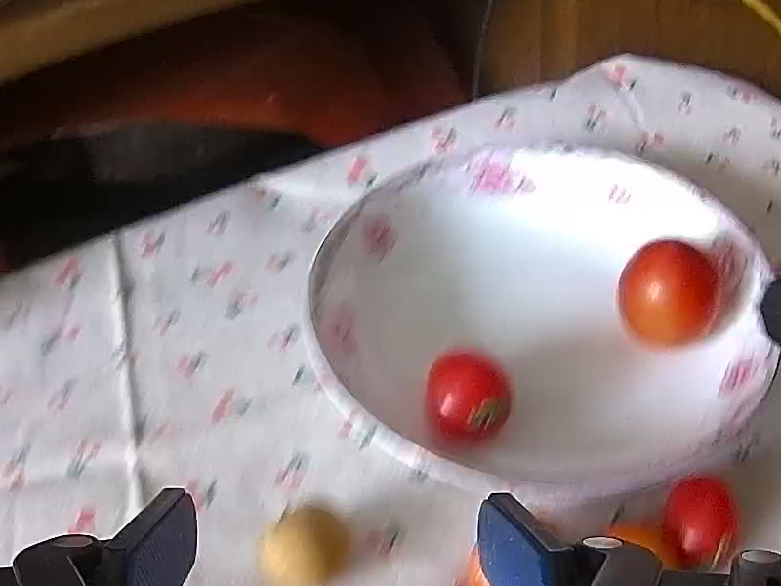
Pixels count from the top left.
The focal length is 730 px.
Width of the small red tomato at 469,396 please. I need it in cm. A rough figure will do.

3

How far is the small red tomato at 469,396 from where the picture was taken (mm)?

235

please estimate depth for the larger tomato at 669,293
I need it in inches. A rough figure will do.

10

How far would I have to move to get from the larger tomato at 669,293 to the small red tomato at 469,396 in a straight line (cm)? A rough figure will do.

9

